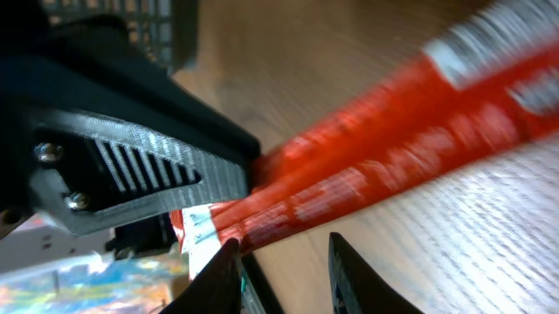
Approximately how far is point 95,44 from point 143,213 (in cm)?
5.7

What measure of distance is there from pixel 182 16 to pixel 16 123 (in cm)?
42.3

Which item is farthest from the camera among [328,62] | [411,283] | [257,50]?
[257,50]

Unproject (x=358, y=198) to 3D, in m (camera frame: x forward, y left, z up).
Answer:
(0.070, -0.020, -0.011)

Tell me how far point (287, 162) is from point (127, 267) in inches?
62.97

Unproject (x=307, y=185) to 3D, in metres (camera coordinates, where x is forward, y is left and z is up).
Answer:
(0.075, -0.008, -0.008)

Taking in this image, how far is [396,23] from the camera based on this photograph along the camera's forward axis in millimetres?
153

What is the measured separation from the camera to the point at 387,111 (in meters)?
0.07

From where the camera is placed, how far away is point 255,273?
39.2cm

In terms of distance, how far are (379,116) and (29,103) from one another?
87 millimetres

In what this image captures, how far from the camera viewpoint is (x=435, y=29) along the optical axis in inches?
5.37

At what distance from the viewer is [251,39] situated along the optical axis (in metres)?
0.30

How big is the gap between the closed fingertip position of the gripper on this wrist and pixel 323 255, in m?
0.16

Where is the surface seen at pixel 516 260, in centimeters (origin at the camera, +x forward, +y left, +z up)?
(12.1, -10.3, -4.5)

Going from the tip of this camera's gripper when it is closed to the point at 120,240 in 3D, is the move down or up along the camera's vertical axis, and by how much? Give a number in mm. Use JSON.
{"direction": "down", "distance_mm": 78}

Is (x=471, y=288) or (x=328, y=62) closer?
(x=471, y=288)

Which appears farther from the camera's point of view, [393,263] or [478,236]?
[393,263]

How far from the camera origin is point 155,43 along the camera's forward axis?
0.42m

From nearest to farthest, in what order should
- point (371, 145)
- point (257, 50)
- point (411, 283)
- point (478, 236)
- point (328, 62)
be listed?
point (371, 145)
point (478, 236)
point (411, 283)
point (328, 62)
point (257, 50)

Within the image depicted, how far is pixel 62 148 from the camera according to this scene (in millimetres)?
83

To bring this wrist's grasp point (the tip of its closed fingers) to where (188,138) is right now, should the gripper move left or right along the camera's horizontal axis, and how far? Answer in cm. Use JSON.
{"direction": "left", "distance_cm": 2.4}

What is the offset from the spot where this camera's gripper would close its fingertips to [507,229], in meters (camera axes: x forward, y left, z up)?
(0.027, -0.101, 0.003)

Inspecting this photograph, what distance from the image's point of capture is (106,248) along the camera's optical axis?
36.3 cm

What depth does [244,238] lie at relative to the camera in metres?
0.09

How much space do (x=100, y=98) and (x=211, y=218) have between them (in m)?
0.05

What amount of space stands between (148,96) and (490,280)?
0.17m
